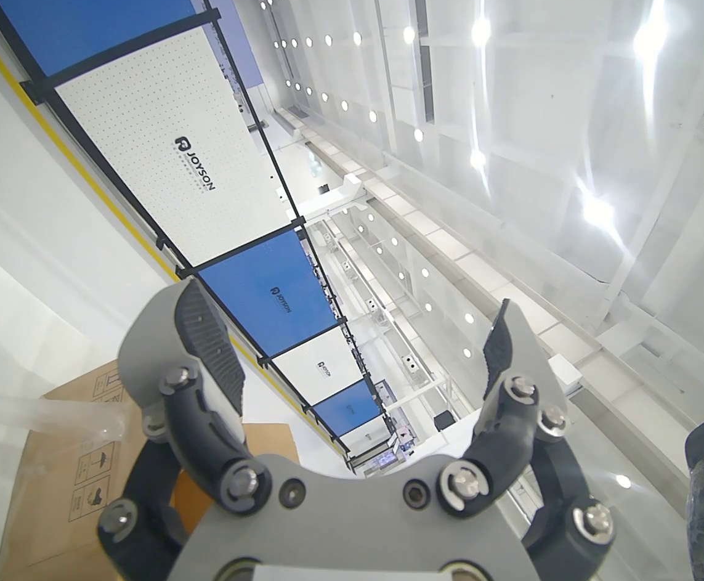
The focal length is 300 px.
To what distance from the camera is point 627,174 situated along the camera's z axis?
12.261 ft

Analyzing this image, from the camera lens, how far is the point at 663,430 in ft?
13.58

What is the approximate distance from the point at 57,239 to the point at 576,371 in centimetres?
670.3

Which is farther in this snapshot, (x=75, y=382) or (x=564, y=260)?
(x=564, y=260)

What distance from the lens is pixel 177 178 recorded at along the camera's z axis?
6.752 ft

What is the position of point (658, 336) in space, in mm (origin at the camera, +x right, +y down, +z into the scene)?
(4832, 738, 4301)

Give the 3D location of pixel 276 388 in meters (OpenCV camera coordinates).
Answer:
(-0.985, 1.290, 3.866)

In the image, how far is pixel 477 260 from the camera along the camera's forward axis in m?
6.81

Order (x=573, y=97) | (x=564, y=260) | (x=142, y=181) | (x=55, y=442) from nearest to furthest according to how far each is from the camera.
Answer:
(x=55, y=442), (x=142, y=181), (x=573, y=97), (x=564, y=260)

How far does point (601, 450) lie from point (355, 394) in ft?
15.03

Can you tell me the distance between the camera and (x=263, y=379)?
351.8 centimetres

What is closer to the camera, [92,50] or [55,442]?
[55,442]

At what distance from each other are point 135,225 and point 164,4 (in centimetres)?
139.2

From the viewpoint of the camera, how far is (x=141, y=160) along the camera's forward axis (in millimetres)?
1897

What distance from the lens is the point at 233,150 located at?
2.08 m

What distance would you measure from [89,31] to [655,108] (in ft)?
17.51

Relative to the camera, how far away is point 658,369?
14.713ft

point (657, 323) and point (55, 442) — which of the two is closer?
point (55, 442)

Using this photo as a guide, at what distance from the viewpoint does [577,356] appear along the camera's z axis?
523.2 centimetres

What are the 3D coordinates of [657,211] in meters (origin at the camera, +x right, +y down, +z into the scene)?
(4.025, -1.037, 3.553)

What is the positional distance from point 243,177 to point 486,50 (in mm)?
4875

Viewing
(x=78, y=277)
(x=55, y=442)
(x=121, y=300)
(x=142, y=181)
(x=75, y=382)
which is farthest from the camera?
(x=142, y=181)

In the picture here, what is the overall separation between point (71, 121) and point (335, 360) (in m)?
3.66
